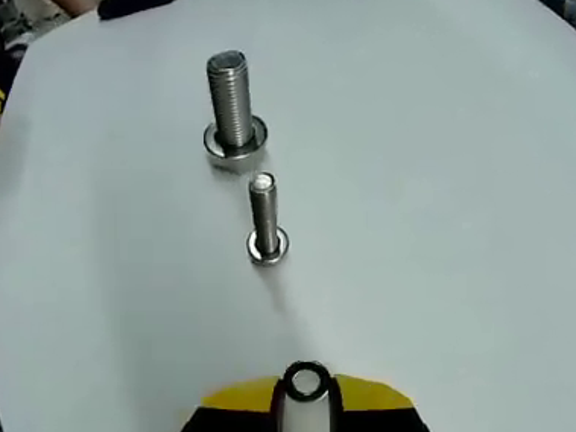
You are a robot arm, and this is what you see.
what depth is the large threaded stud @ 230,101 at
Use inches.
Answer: 5.6 in.
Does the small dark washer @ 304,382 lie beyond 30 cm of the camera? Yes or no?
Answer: No.
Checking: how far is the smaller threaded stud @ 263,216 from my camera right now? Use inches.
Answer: 4.6 in.
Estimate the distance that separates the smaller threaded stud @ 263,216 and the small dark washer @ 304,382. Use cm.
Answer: 7.1 cm.
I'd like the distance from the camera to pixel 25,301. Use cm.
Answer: 13.4 cm.
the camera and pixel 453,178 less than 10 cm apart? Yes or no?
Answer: No.
